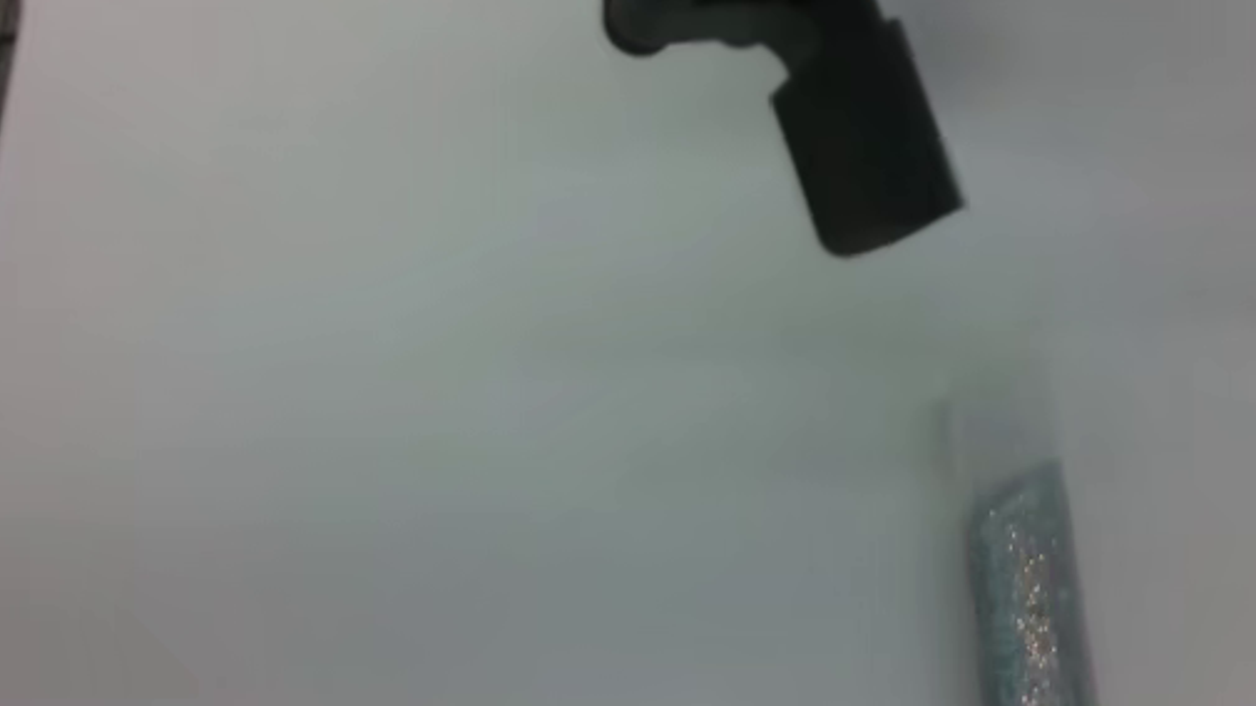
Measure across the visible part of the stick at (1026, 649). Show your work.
True size ~ 1.4 cm
Edges: (981, 655), (1085, 642)
Apparent size = sqrt((1085 - 981)**2 + (655 - 642)**2) = 105 px
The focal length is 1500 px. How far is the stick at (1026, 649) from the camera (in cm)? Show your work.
Depth = focal length * true size / apparent size = 1500 * 1.4 / 105 = 20.0 cm
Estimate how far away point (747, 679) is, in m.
0.212
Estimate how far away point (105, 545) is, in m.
0.226
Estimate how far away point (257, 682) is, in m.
0.217
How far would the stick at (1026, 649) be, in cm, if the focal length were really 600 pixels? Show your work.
Depth = focal length * true size / apparent size = 600 * 1.4 / 105 = 8.0 cm
